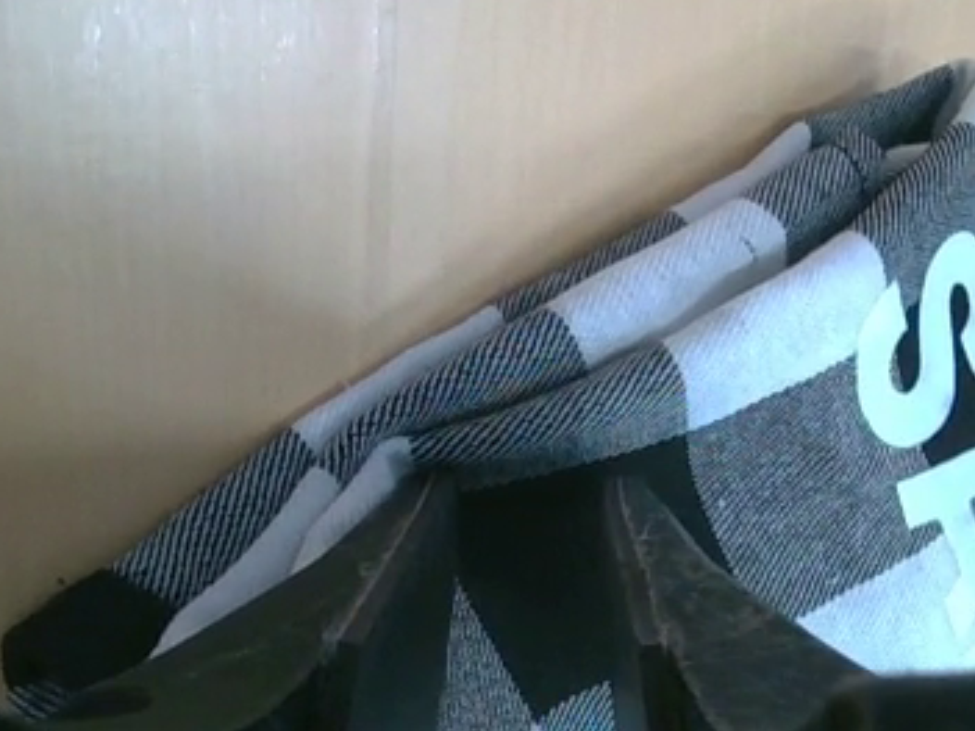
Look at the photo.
Are my finger tips less than 4.2 inches off from the cloth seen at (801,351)?
A: Yes
B: No
A: Yes
